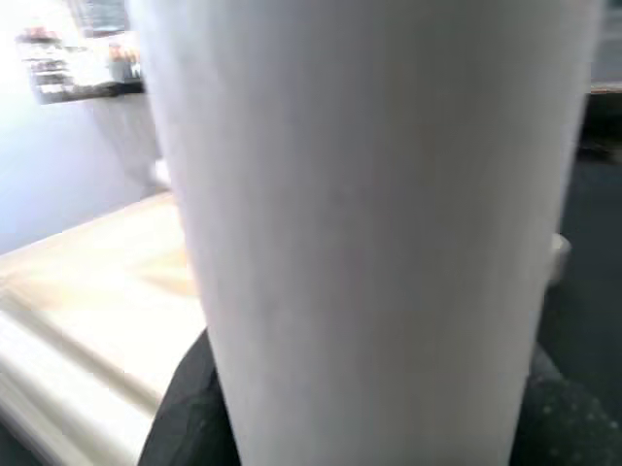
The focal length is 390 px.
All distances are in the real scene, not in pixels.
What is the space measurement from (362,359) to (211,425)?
0.090ft

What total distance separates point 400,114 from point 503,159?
1.3 cm

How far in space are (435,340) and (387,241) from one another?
0.017 meters

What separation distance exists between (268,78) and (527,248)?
0.122 feet

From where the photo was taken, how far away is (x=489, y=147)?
0.041 m

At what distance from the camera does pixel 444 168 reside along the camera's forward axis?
41 mm

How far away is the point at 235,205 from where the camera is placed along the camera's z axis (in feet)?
0.150

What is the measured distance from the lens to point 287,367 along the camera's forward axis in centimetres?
5.5

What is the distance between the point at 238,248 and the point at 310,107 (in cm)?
1.9

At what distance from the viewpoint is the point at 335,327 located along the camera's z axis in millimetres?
50

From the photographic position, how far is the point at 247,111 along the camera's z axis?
4.0cm

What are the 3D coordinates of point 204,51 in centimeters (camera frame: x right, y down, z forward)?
(-1.1, -1.8, 3.9)

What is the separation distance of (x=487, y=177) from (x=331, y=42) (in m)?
0.022

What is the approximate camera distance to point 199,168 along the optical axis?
4.6 cm

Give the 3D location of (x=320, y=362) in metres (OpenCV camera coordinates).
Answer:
(0.001, 0.018, 0.053)

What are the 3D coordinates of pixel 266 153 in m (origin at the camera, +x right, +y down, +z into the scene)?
(-0.005, -0.008, 0.041)

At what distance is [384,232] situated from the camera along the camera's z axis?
0.044 m

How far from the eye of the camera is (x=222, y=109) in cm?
4.1
